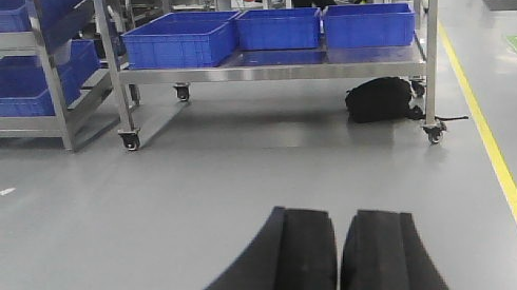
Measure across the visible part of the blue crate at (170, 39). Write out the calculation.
True size ≈ 51.1 cm
Edges: (125, 41), (236, 38)
Size in pixels = √((236 − 125)² + (41 − 38)²) = 111 px
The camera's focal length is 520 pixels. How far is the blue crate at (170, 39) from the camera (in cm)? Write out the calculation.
Depth = focal length × true size ÷ size in pixels = 520 × 51.1 ÷ 111 = 239.4 cm
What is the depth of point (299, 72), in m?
2.26
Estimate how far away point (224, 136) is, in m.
2.53
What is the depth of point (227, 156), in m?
2.32
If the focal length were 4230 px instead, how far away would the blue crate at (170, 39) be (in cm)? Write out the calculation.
Depth = focal length × true size ÷ size in pixels = 4230 × 51.1 ÷ 111 = 1947.3 cm
